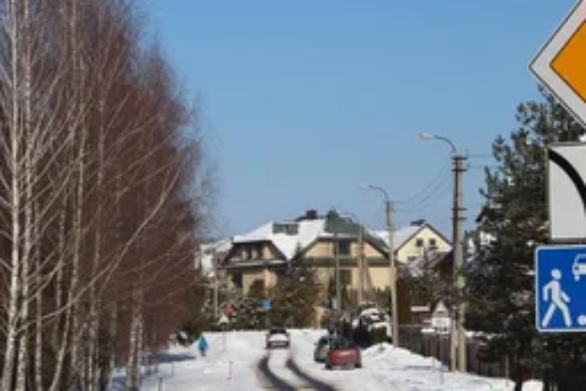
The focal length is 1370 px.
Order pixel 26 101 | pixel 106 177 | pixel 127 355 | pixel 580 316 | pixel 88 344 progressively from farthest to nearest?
1. pixel 127 355
2. pixel 88 344
3. pixel 106 177
4. pixel 26 101
5. pixel 580 316

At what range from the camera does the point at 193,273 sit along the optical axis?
5293cm

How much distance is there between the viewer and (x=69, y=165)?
29770 millimetres

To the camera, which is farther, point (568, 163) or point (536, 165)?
point (536, 165)

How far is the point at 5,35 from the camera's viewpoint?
28.9 m

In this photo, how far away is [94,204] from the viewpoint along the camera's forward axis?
32.7m

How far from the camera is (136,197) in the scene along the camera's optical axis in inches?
1443

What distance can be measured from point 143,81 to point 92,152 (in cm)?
941

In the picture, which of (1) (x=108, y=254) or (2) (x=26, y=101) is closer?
(2) (x=26, y=101)

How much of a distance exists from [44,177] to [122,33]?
5.65 m

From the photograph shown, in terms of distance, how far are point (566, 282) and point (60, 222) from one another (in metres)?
21.9

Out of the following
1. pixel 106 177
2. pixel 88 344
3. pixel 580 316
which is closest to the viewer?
pixel 580 316

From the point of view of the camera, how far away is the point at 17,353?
32464 millimetres

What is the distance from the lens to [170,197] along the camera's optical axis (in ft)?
136

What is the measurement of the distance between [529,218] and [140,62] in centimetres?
1441

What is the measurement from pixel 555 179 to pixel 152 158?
28.8 m

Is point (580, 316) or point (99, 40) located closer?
point (580, 316)

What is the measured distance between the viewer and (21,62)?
2829 cm

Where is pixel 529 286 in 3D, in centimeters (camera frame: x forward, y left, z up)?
(3329, -567, -221)

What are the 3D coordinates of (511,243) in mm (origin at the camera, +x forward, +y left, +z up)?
(32813, -5153, -1147)

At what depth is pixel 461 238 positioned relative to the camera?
4856 cm

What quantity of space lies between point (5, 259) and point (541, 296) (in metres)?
23.6

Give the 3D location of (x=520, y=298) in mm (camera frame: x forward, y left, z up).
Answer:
(33729, -5532, -2517)
